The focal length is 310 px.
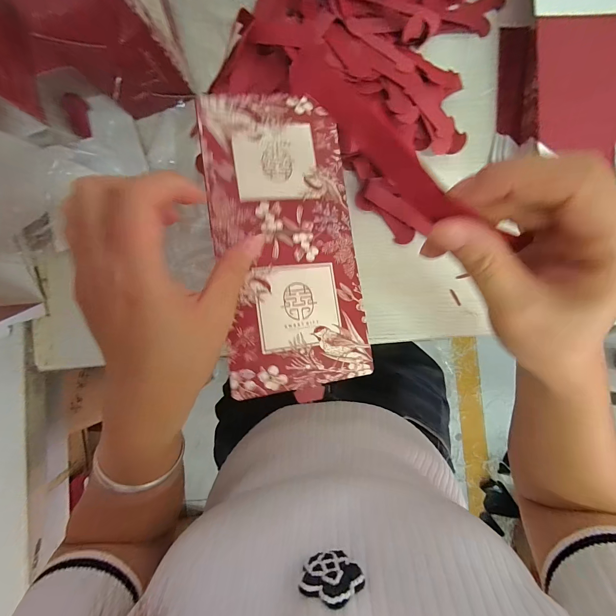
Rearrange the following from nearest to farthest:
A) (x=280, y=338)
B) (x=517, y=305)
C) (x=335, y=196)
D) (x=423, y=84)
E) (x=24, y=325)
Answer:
(x=517, y=305) < (x=280, y=338) < (x=335, y=196) < (x=423, y=84) < (x=24, y=325)

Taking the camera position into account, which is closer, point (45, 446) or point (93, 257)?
point (93, 257)

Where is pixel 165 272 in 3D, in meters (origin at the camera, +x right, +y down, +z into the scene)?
(-0.065, -0.016, 0.142)

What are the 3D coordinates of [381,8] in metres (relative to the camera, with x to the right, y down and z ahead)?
(0.065, -0.267, 0.277)

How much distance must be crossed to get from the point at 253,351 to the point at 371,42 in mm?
277

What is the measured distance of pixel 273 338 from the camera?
20.4cm

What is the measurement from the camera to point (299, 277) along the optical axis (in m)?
0.213

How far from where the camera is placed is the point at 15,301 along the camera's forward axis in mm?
264

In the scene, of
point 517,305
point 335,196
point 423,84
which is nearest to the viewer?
point 517,305

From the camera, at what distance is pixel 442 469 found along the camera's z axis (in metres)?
0.328

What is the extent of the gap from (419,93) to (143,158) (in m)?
0.249

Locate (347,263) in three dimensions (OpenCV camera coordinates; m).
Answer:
(0.029, -0.033, 0.227)

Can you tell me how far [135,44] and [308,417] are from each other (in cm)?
35.6

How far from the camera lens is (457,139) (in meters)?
0.283

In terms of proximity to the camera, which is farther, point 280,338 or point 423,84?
point 423,84

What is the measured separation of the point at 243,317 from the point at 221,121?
0.455ft

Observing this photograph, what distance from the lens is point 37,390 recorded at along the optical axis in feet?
1.019

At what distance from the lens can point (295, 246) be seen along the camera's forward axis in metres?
0.215

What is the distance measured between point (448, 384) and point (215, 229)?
64.8cm

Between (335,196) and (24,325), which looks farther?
(24,325)

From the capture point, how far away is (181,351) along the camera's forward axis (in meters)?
0.161

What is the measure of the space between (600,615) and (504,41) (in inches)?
17.50

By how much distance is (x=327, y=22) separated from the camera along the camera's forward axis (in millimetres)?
262
